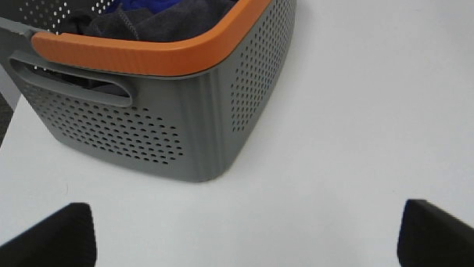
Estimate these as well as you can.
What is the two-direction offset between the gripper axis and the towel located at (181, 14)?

That's 7.9cm to the left and 3.0cm up.

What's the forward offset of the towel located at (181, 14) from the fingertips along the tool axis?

Roughly 42.2cm ahead of the tips.

